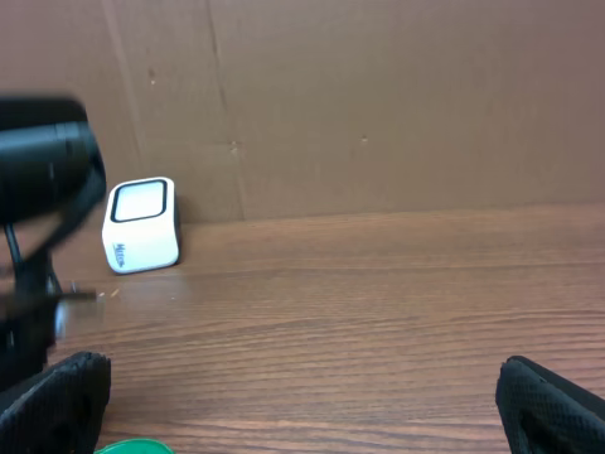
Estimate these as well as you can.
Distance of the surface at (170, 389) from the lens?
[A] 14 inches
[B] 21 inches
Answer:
A
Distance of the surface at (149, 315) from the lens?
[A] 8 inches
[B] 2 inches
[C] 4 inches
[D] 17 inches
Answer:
D
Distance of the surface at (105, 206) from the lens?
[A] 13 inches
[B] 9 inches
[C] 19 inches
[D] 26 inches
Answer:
D
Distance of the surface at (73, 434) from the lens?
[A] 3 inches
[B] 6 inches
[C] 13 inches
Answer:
A
